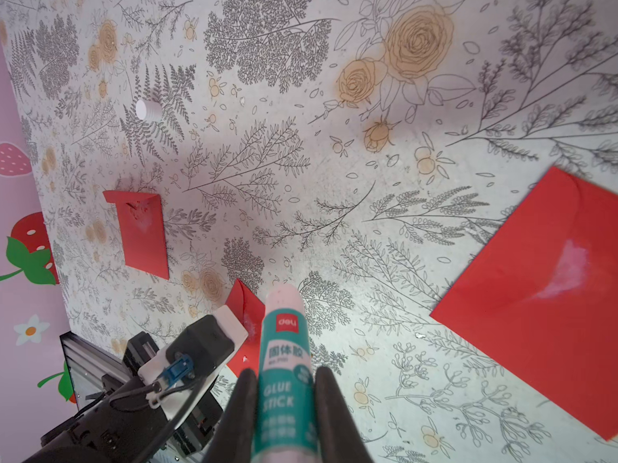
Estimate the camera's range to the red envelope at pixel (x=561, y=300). 0.159 metres
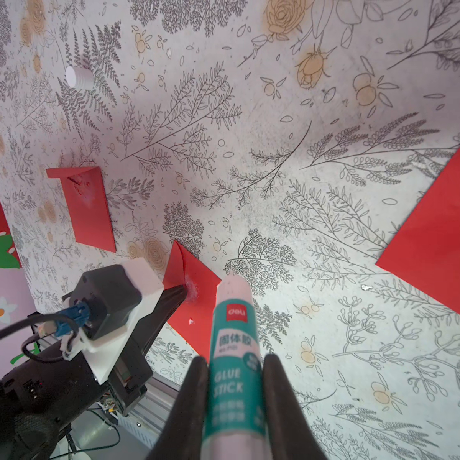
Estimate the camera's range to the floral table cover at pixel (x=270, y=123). 0.193 metres
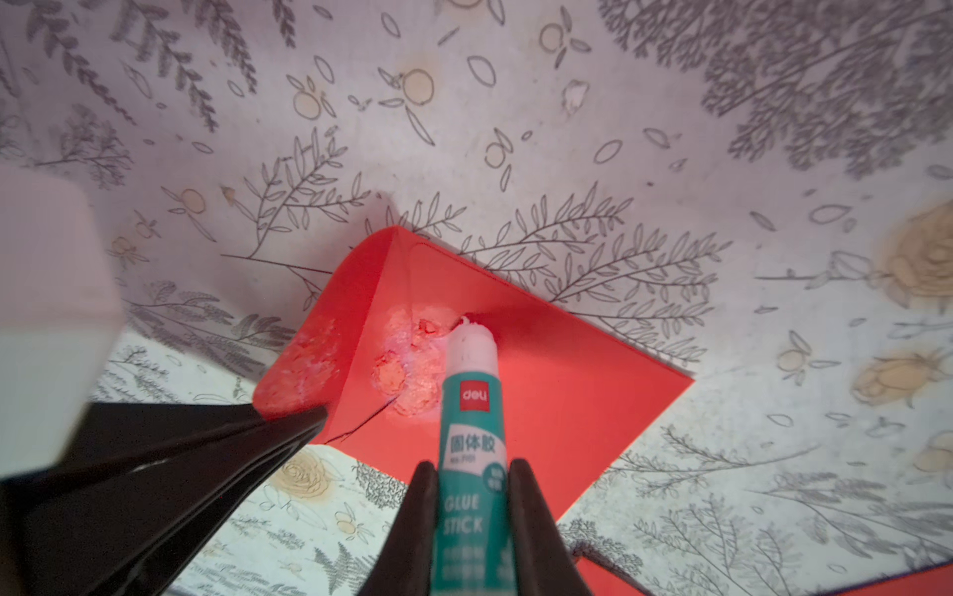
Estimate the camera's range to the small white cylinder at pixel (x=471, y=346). 0.108 metres
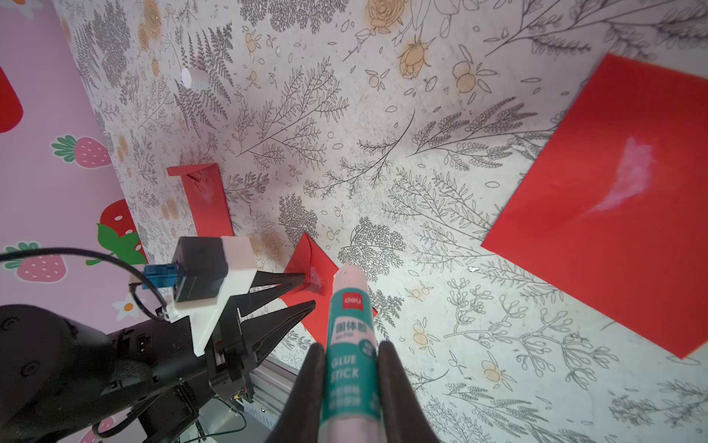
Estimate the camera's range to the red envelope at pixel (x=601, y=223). 0.138 metres
